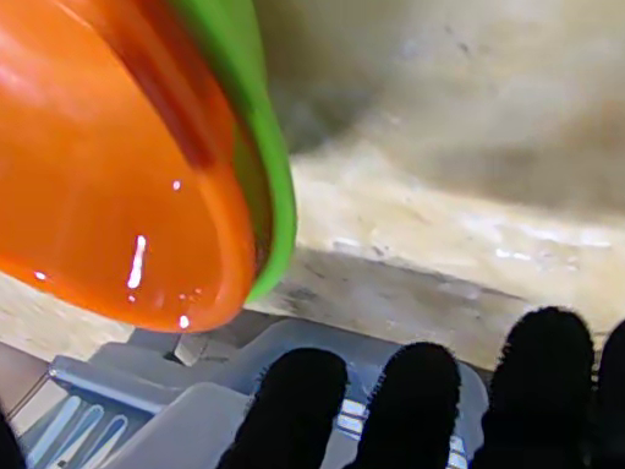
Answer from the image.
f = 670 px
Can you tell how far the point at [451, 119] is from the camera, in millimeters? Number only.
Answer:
165
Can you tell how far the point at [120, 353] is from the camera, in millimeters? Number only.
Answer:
385
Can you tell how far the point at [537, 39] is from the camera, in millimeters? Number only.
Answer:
136
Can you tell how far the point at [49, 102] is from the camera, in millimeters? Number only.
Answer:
211
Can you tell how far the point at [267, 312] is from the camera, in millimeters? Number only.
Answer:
332
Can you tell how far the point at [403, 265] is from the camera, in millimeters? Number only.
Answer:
232
